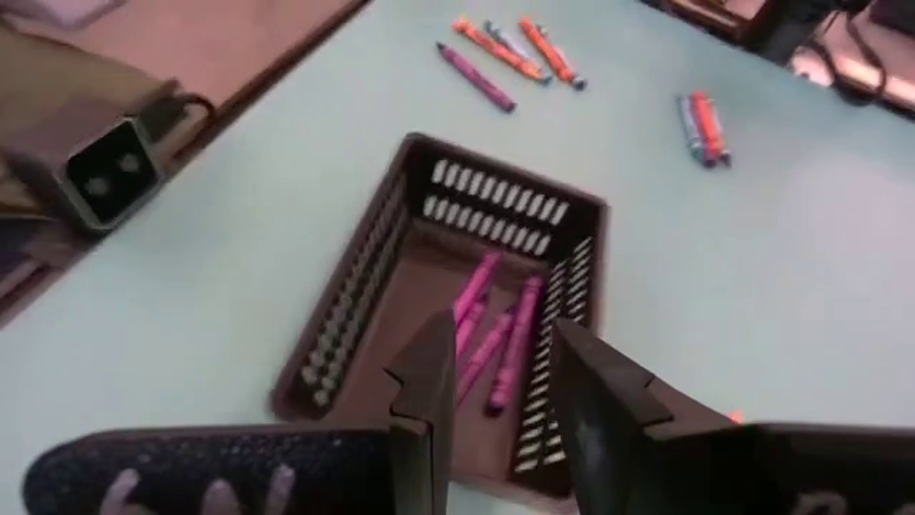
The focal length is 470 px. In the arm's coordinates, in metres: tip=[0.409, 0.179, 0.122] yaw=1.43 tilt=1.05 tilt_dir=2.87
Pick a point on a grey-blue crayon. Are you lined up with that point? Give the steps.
Grey-blue crayon: pixel (694, 140)
Going straight down, the gripper lands at: (432, 470)
Offset right in the picture ≈ 0.201 m
Offset up in the picture ≈ 0.257 m
Picture right, in the arm's axes = (cos(yaw), sin(yaw)) = (cos(1.43), sin(1.43)) = (0.140, 0.990)
Picture up, in the arm's axes = (-sin(yaw), cos(yaw)) = (-0.990, 0.140)
Move = offset right × picture right + offset up × picture up = 0.201 × (0.140, 0.990) + 0.257 × (-0.990, 0.140) = (-0.226, 0.235) m
New position = tip + move = (0.409, 0.179) + (-0.226, 0.235) = (0.183, 0.414) m
Distance to move = √((-0.226)² + 0.235²) = 0.326 m
Lined up (within 0.02 m)? 0.326 ≥ 0.02, so no
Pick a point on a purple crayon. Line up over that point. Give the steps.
Purple crayon: pixel (509, 366)
Going straight down, the gripper lands at: (432, 470)
Offset right in the picture ≈ 0.035 m
Offset up in the picture ≈ 0.047 m
Picture right, in the arm's axes = (cos(yaw), sin(yaw)) = (cos(1.43), sin(1.43)) = (0.140, 0.990)
Picture up, in the arm's axes = (-sin(yaw), cos(yaw)) = (-0.990, 0.140)
Move = offset right × picture right + offset up × picture up = 0.035 × (0.140, 0.990) + 0.047 × (-0.990, 0.140) = (-0.042, 0.041) m
New position = tip + move = (0.409, 0.179) + (-0.042, 0.041) = (0.367, 0.220) m
Distance to move = √((-0.042)² + 0.041²) = 0.059 m
Lined up to begin with (within 0.02 m)? 0.059 ≥ 0.02, so no
